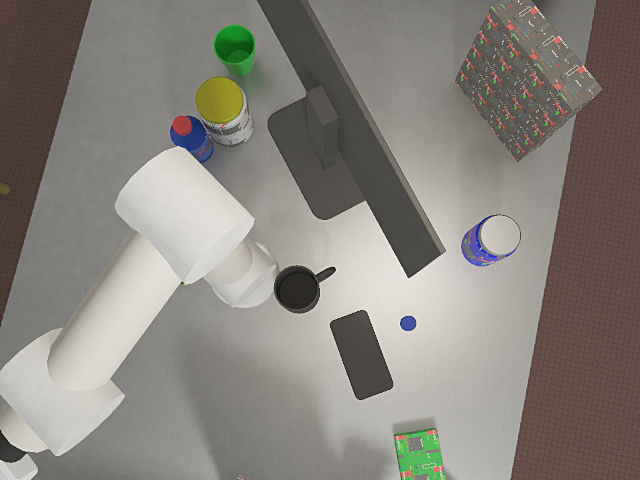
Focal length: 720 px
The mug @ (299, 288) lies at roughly 4.2 feet from the camera.
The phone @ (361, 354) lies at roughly 4.1 feet from the camera.
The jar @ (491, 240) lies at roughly 3.7 feet from the camera.
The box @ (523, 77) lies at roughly 3.5 feet from the camera.
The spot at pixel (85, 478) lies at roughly 4.0 feet from the camera.
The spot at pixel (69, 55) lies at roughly 7.1 feet from the camera.
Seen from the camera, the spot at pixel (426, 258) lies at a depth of 3.1 feet.
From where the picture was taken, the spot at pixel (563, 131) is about 4.3 feet away.
